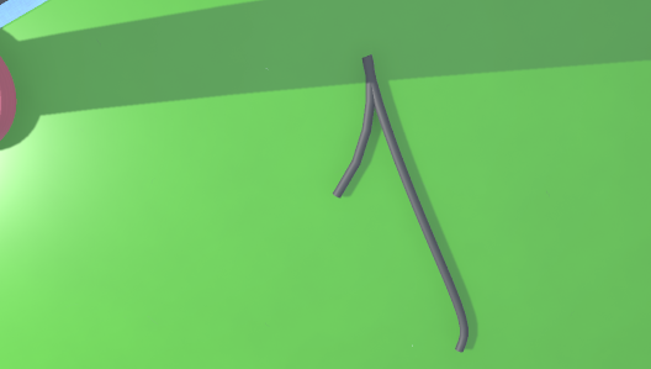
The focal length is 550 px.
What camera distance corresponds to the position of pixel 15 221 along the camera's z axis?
43.6 cm

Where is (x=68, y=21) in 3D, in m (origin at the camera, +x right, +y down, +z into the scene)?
(-0.176, -0.111, 0.405)

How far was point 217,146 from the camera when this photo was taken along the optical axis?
1.359 ft

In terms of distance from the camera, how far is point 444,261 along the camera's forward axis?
413 mm

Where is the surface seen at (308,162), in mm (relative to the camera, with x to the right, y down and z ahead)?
(-12, -16, 412)

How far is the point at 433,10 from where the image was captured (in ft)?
1.265

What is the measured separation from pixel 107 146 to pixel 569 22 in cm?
33.9

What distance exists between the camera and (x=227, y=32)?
39.9 centimetres

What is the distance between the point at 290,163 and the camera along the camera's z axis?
1.354ft

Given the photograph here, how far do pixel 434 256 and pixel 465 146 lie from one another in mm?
85

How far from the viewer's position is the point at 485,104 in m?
0.395

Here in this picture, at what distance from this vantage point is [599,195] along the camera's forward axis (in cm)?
40.1

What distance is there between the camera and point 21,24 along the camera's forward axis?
408 mm

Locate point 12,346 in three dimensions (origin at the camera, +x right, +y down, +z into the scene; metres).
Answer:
(-0.251, 0.131, 0.457)
